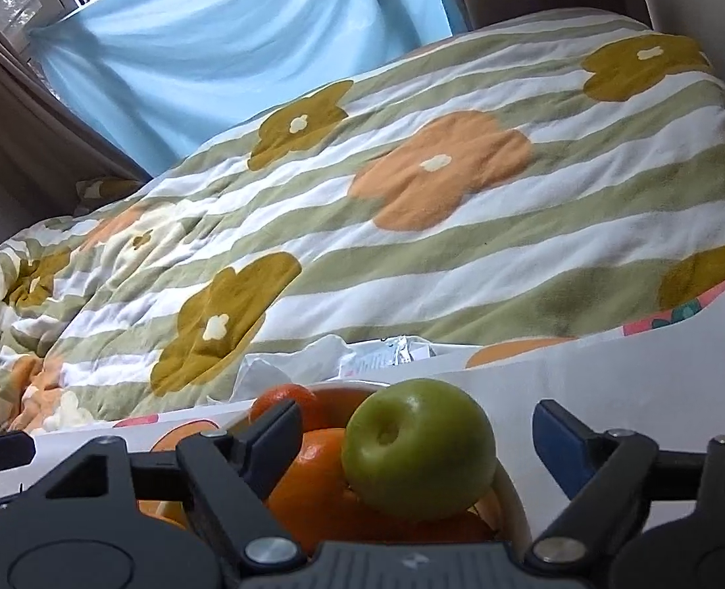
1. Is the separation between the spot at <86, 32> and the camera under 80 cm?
No
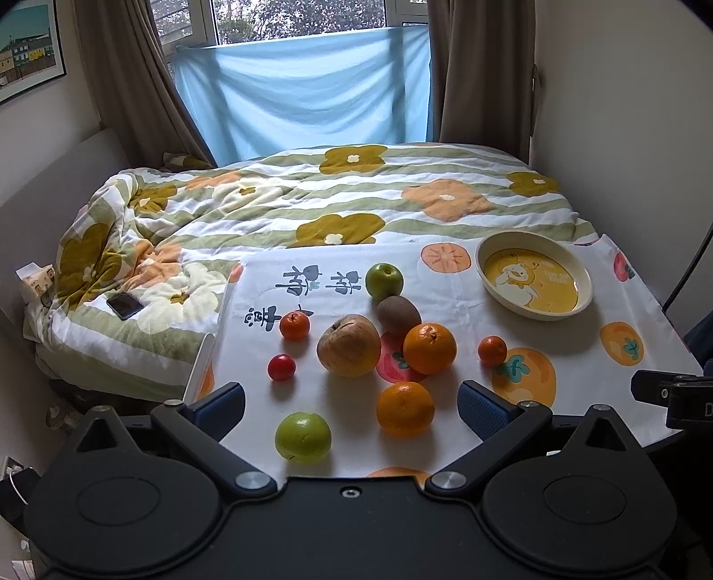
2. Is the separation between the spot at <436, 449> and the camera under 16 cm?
No
